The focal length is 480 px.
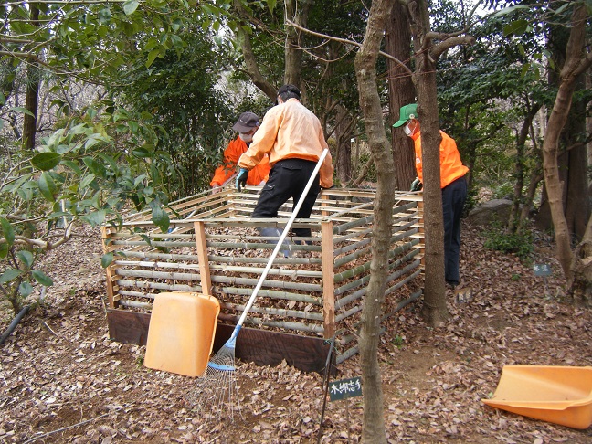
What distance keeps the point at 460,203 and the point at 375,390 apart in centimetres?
287

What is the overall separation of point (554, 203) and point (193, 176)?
15.4ft

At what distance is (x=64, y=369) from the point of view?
157 inches

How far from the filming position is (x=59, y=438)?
121 inches

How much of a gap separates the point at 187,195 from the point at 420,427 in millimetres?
5020

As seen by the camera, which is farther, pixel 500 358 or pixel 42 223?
pixel 42 223

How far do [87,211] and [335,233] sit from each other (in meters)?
1.63

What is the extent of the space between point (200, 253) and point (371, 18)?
2294 mm

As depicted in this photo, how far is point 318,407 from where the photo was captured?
301 centimetres

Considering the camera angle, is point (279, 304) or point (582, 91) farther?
point (582, 91)

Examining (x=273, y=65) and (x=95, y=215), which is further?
(x=273, y=65)

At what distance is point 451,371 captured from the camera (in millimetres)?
3412

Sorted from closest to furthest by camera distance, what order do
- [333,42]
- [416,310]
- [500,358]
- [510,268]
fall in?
[500,358] < [416,310] < [510,268] < [333,42]

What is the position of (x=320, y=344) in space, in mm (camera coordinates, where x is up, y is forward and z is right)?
(-838, 3270, 165)

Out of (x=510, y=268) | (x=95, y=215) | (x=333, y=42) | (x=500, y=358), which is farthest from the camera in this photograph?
(x=333, y=42)

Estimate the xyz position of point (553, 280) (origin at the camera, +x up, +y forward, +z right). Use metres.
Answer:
(-0.63, 5.13, 2.75)

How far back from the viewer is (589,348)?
3.70m

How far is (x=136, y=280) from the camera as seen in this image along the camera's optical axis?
4457mm

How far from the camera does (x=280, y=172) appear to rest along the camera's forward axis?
163 inches

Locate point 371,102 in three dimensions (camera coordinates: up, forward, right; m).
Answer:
(0.53, 2.14, 0.34)

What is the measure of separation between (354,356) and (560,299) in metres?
2.31

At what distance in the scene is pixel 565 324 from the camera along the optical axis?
4098mm

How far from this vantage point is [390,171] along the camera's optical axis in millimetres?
2191
